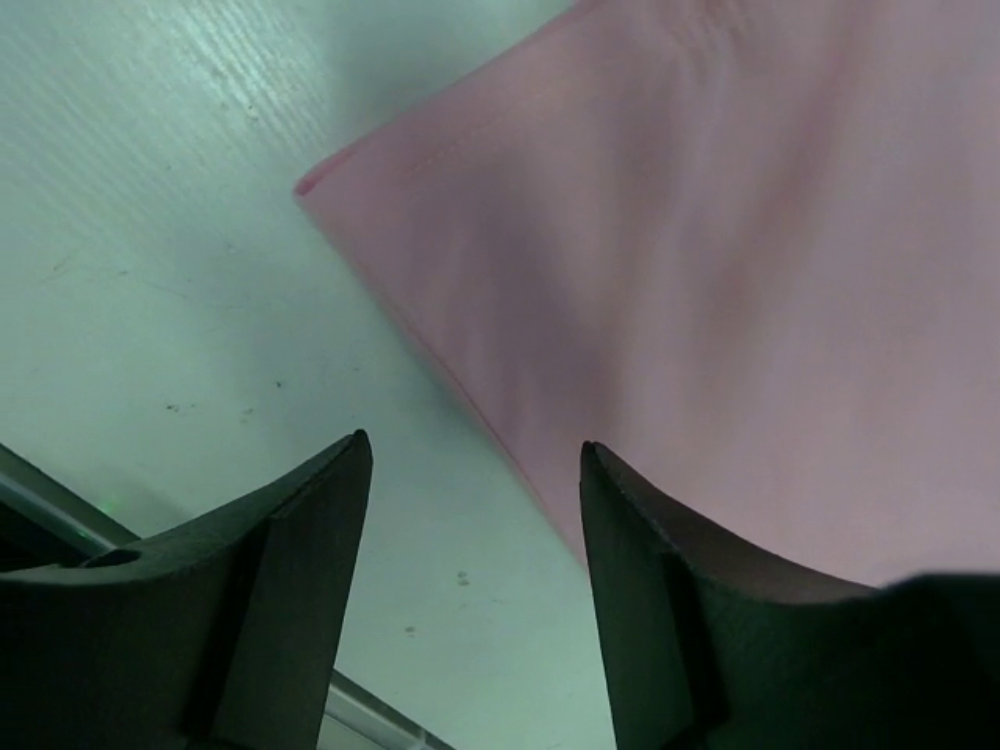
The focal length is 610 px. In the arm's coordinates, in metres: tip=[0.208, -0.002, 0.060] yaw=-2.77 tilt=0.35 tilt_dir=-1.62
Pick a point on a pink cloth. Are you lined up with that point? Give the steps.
Pink cloth: pixel (689, 235)
Spot straight below the gripper: (455, 342)
Offset right in the image ≈ 0.072 m
Offset up in the image ≈ 0.034 m
Image right, in the arm's axes = (cos(yaw), sin(yaw)) = (cos(-2.77), sin(-2.77)) = (-0.932, -0.363)
Image up, in the arm's axes = (-sin(yaw), cos(yaw)) = (0.363, -0.932)
Move = offset right × image right + offset up × image up = 0.072 × (-0.932, -0.363) + 0.034 × (0.363, -0.932) = (-0.055, -0.058) m
Target = tip + move = (0.208, -0.002) + (-0.055, -0.058) = (0.153, -0.060) m
Length of the move = √((-0.055)² + (-0.058)²) = 0.080 m
Lined up (within 0.02 m)? 0.080 ≥ 0.02, so no
